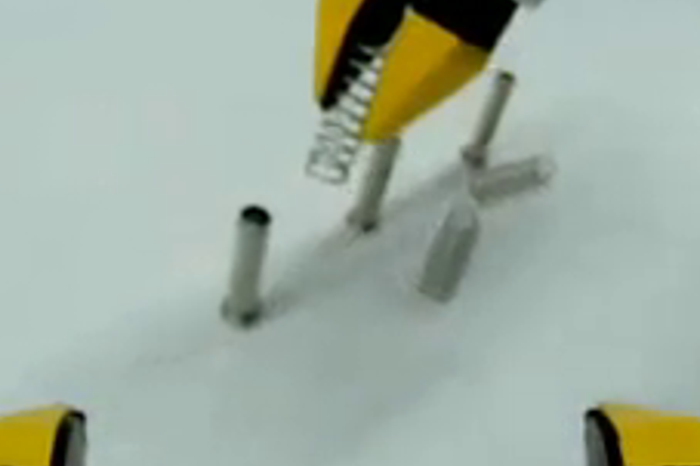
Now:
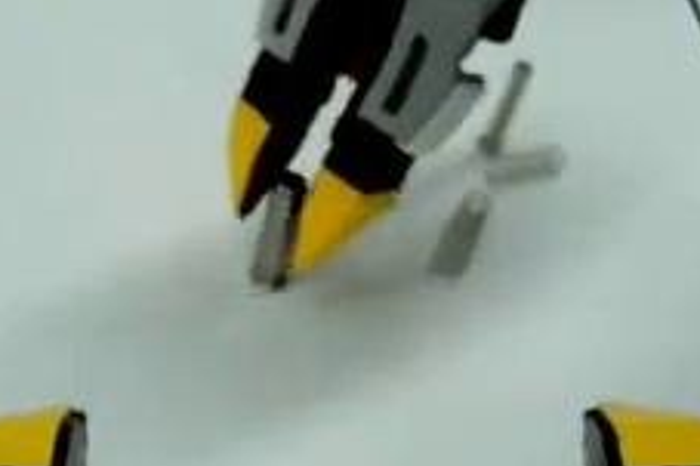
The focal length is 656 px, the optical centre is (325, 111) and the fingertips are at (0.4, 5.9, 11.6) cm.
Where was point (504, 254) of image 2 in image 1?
[495, 268]
